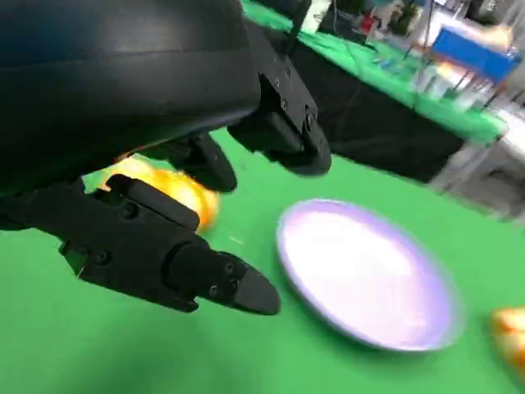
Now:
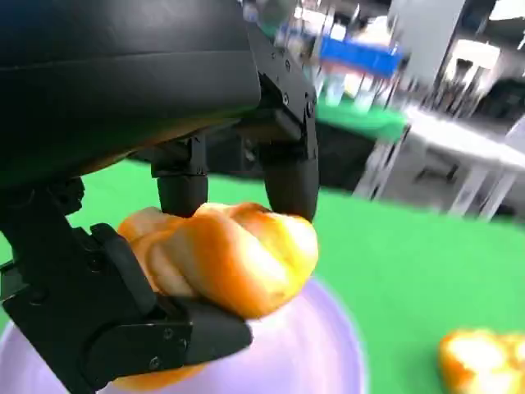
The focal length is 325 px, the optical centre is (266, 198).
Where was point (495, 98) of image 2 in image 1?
out of view
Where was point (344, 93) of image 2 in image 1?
[448, 90]
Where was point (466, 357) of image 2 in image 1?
[511, 322]
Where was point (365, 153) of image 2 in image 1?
[451, 151]
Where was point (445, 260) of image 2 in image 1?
[506, 262]
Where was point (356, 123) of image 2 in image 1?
[450, 122]
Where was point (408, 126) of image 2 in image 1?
[499, 136]
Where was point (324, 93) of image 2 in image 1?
[430, 86]
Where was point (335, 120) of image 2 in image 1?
[433, 114]
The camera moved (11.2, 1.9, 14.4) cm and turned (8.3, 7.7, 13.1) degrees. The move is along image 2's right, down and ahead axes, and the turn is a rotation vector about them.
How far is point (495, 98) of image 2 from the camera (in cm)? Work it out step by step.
Same point in image 1: out of view, so can't triangulate
Depth by eye ≈ 277.0 cm
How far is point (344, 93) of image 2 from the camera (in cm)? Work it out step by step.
Same point in image 1: (448, 90)
Lens distortion: small
Without the rotation = (448, 90) rotated by (-8.3, -7.7, -13.1) degrees = (368, 115)
Shift in x = 368 - 344 = 24 px
Pixels from centre = 368 - 266 = 102 px
Depth = (focal length * move right - pixels from centre * move ahead) / shift = (325 * 11.2 - 102 * 14.4) / 24 = (3640 - 1468.8) / 24 = 2171.2 / 24 = 90.5 cm
